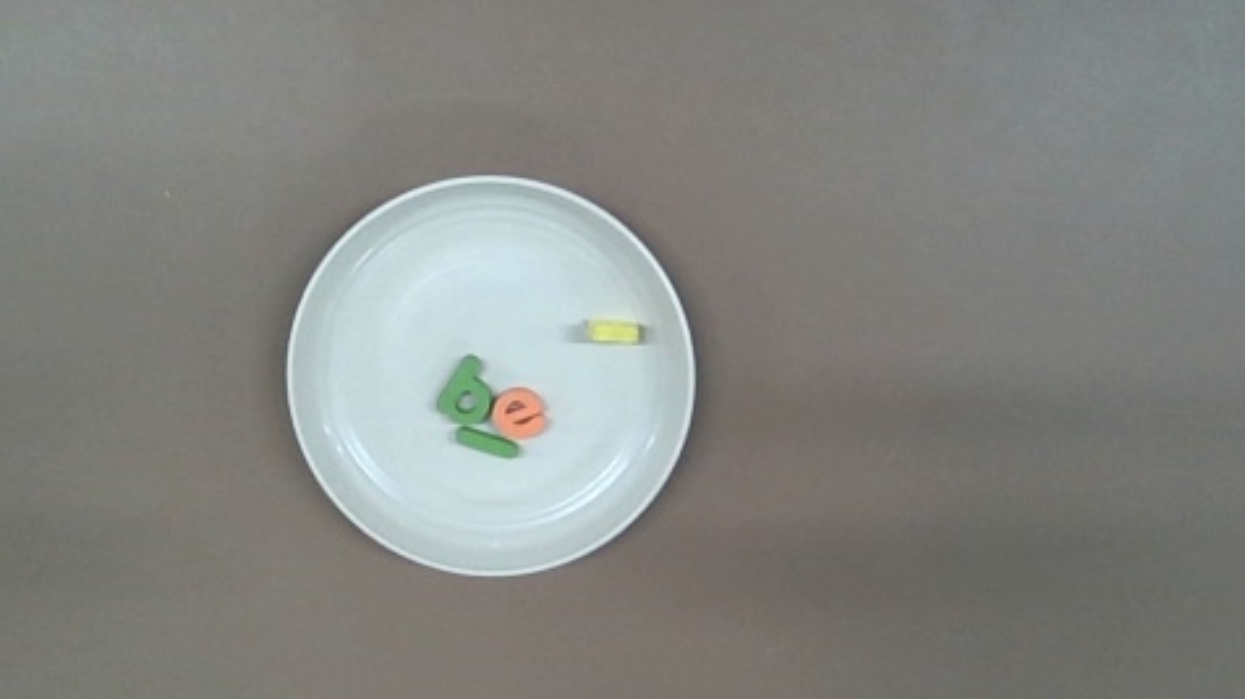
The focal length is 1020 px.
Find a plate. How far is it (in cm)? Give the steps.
Pixel: (495, 268)
Endpoints: (289, 375), (694, 375)
Apparent size = 694 − 289 = 405 px
True size ≈ 19.7 cm
Distance = focal length × true size / apparent size = 1020 × 19.7 / 405 = 49.6 cm
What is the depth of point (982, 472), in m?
0.53
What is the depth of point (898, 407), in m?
0.52
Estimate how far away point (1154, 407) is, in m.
0.52
